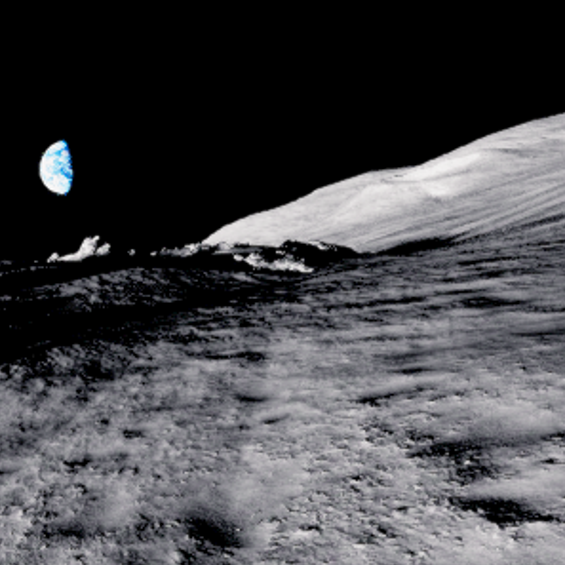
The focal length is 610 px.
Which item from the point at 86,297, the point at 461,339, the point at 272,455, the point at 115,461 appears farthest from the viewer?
the point at 86,297

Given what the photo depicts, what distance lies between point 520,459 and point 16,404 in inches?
400

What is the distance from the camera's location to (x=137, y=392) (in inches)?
460

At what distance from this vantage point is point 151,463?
7620 mm

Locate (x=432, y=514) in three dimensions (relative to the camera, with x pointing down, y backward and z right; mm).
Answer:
(1746, -4879, 1058)

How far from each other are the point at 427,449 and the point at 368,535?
1447mm

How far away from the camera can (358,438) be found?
680 centimetres

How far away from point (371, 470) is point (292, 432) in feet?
5.96

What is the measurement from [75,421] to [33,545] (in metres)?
4.79

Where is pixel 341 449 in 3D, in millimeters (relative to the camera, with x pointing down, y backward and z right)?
(1765, -6615, 547)

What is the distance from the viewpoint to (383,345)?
11.2m

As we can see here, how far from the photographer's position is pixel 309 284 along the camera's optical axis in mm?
25926

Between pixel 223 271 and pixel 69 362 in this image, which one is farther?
pixel 223 271

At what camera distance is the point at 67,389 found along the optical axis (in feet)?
42.5

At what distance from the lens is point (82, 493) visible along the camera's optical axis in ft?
23.1

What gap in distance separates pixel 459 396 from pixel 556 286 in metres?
6.56

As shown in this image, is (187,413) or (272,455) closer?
(272,455)

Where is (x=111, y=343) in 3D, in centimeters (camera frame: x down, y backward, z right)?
(185, -1731, -510)

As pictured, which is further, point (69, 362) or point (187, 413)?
point (69, 362)

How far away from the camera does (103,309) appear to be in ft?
79.8

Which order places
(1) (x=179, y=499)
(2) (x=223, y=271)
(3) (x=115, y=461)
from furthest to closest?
(2) (x=223, y=271)
(3) (x=115, y=461)
(1) (x=179, y=499)

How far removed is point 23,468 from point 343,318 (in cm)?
834

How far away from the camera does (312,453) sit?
6.73 metres
